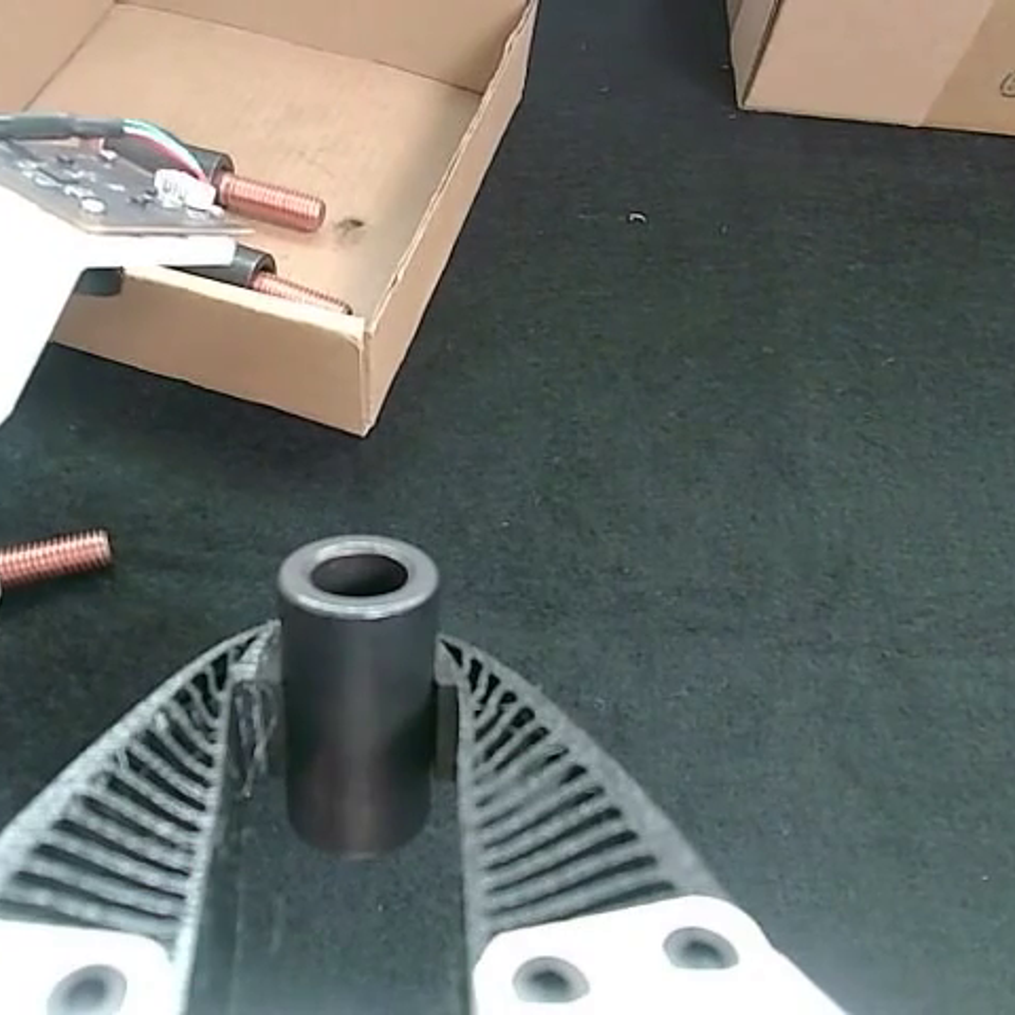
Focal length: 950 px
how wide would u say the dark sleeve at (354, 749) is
19 mm.
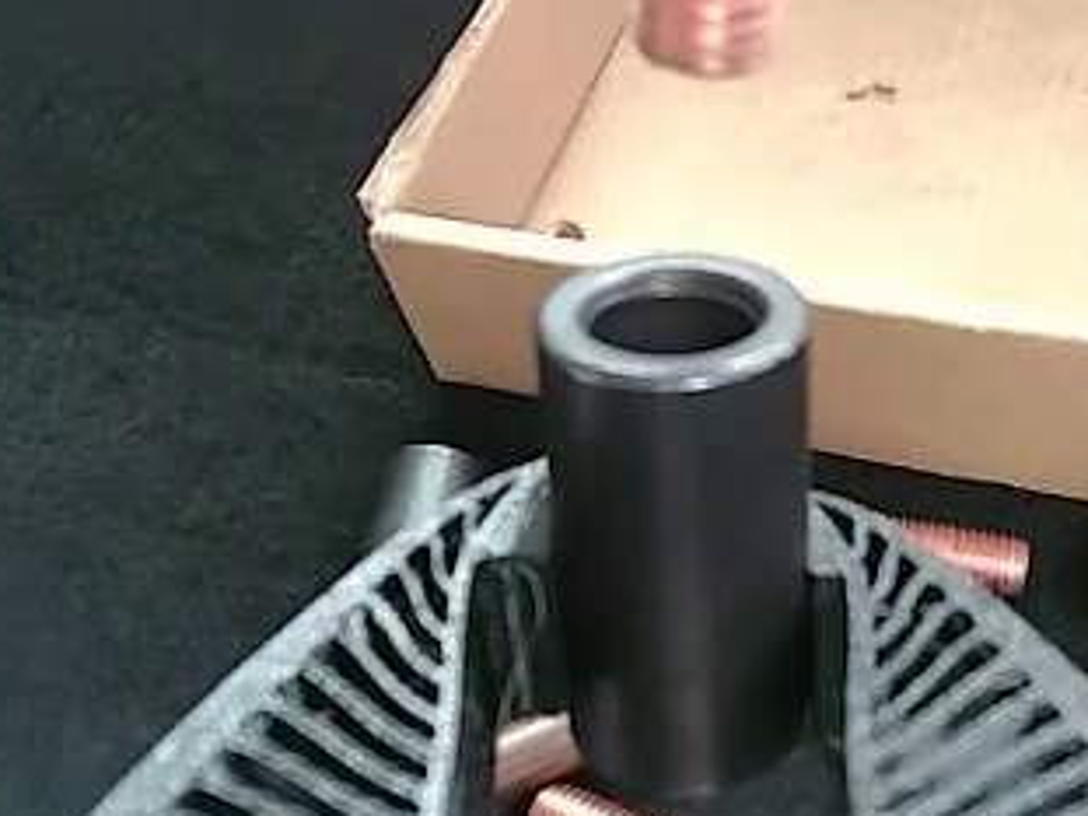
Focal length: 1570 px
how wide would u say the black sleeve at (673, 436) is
19 mm.
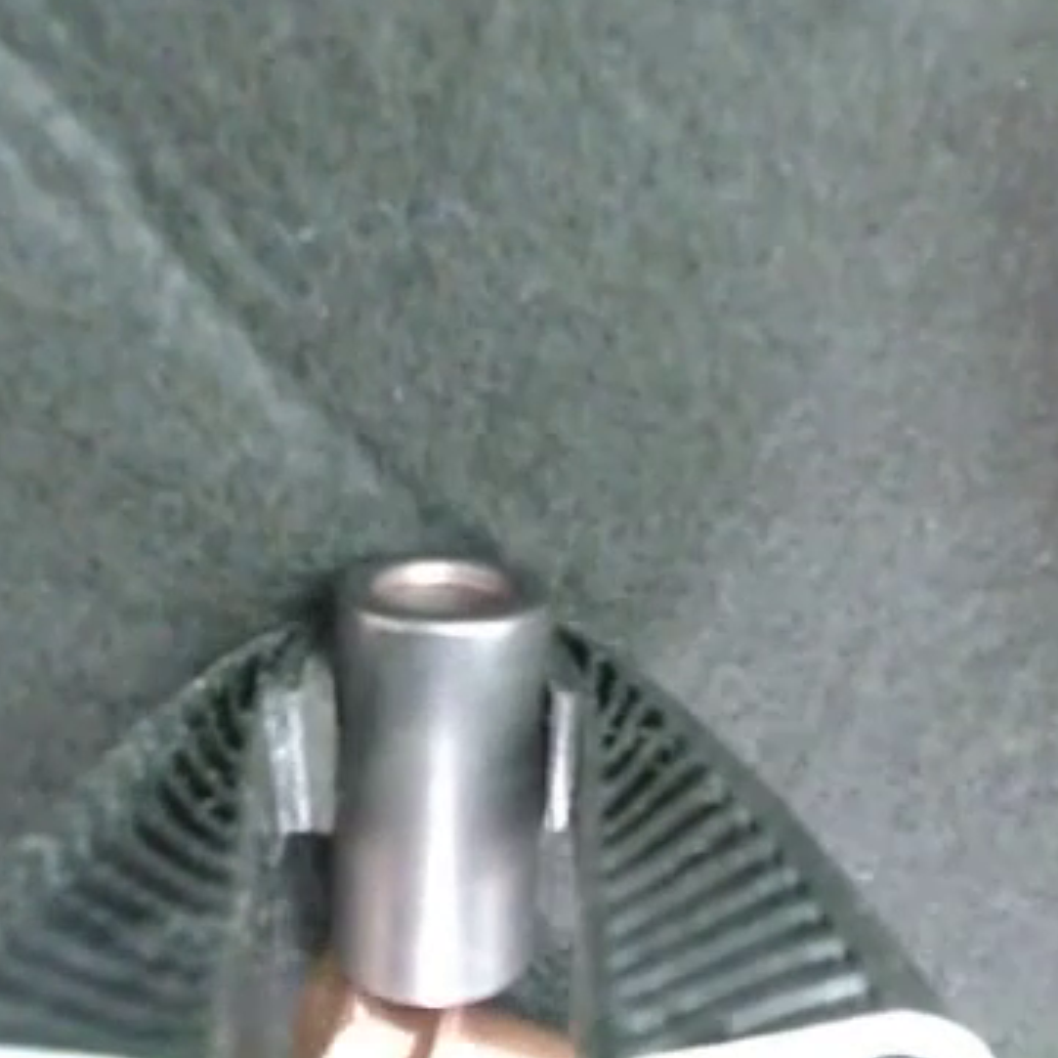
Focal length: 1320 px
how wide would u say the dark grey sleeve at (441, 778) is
20 mm.
